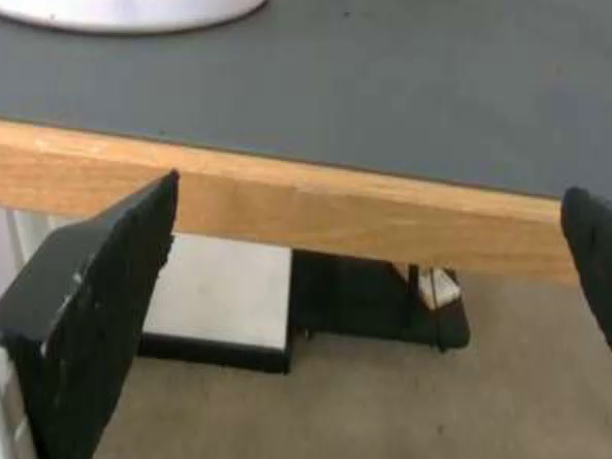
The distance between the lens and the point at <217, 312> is 114 cm.
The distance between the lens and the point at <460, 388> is 117 cm.
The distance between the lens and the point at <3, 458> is 7 cm.
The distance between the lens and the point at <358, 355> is 121 cm.
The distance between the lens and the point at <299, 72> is 28 cm.
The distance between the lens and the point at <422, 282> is 134 cm.
